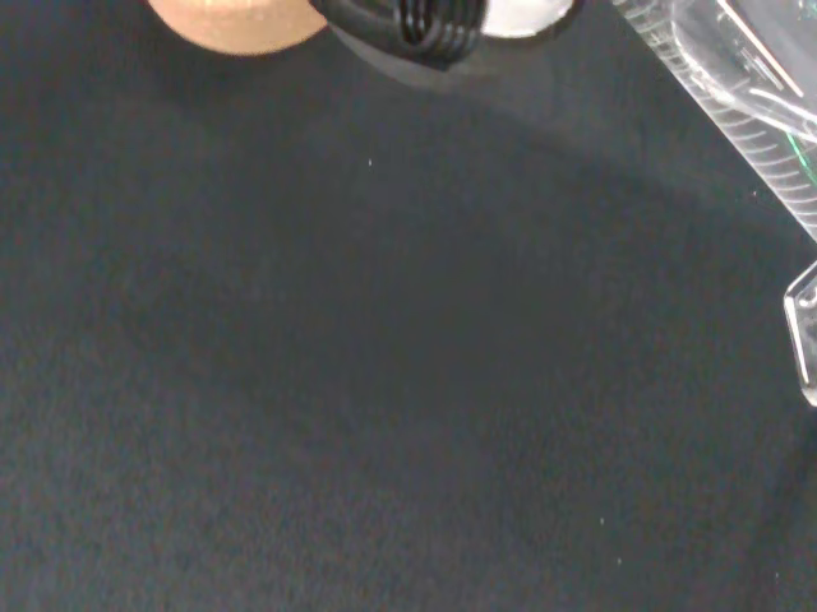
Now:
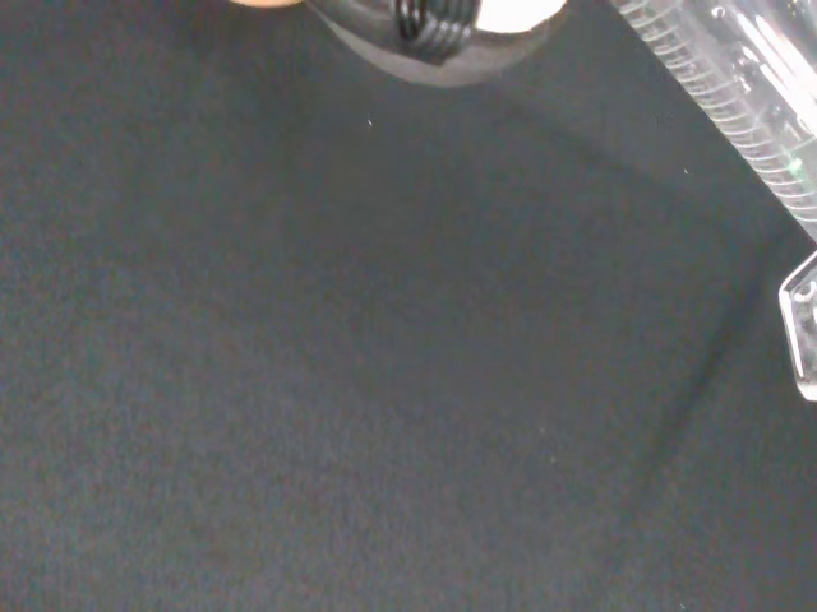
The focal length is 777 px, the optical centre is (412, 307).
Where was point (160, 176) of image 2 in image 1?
[136, 228]
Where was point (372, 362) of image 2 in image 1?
[377, 435]
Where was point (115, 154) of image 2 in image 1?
[89, 208]
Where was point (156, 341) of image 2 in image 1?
[124, 415]
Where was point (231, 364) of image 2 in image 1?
[209, 440]
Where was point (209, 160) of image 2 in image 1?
[190, 207]
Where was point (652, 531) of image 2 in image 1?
out of view
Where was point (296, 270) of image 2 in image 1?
[286, 326]
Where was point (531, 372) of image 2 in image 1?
[580, 444]
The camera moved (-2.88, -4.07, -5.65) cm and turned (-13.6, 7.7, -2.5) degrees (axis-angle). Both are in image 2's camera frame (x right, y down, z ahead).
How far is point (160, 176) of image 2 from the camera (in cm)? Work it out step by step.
In image 1: (136, 228)
Lens distortion: small
Corrected for the turn = (136, 228) rotated by (13.6, -7.7, 2.5) degrees = (-1, 5)
Parallax in y = 5 - 176 = -171 px
Pixels from centre = 5 - 307 = -302 px
Depth = (focal length * move down - pixels from centre * move ahead) / parallax = (777 * (-4.07) - (-302) * (-5.65)) / (-171) = (-3162.39 - 1706.3) / (-171) = -4868.69 / (-171) = 28.5 cm
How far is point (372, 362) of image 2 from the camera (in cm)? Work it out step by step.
In image 1: (377, 435)
Lens distortion: small
Corrected for the turn = (377, 435) rotated by (13.6, -7.7, 2.5) degrees = (270, 246)
Parallax in y = 246 - 362 = -116 px
Pixels from centre = 246 - 307 = -61 px
Depth = (focal length * move down - pixels from centre * move ahead) / parallax = (777 * (-4.07) - (-61) * (-5.65)) / (-116) = (-3162.39 - 344.65) / (-116) = -3507.04 / (-116) = 30.2 cm
